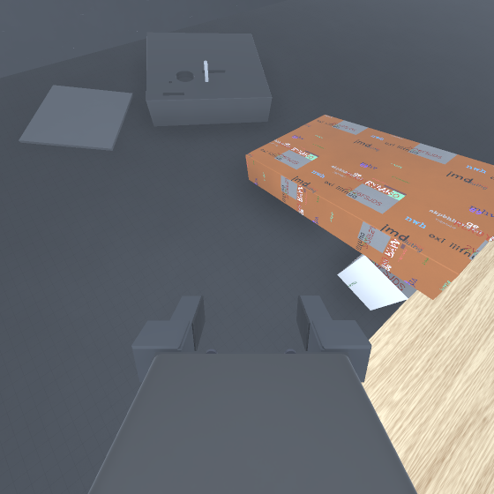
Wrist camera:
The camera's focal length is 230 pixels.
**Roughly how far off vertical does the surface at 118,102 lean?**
90 degrees

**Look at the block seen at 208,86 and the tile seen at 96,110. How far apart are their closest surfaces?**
2.8 centimetres

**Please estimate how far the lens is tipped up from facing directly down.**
25 degrees

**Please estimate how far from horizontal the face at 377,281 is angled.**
90 degrees

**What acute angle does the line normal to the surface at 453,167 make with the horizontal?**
71 degrees

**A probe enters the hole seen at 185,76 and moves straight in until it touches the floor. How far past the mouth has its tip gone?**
0.8 centimetres

